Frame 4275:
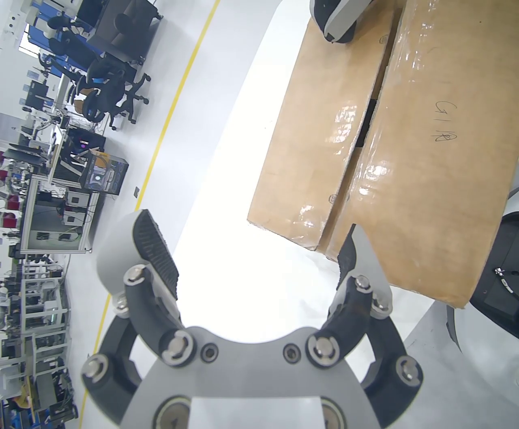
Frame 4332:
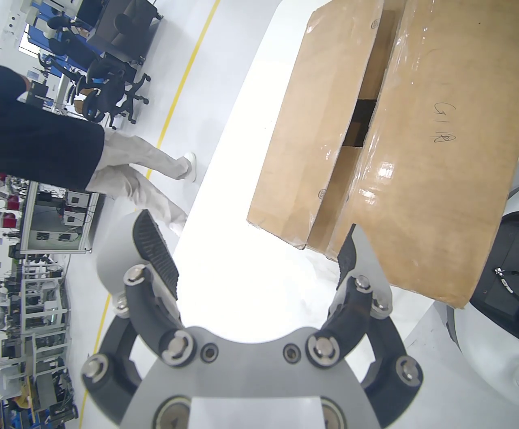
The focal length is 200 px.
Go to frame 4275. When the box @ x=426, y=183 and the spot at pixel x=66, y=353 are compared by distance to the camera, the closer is the box @ x=426, y=183.
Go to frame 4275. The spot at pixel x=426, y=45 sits 0.167 meters from the camera.
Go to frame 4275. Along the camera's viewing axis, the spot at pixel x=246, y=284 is 0.470 meters out.
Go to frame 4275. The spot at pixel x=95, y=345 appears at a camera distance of 2.521 meters.
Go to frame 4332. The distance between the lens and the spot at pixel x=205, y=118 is 1.693 meters.
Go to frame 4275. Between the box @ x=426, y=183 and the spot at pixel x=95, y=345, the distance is 3.789 meters.
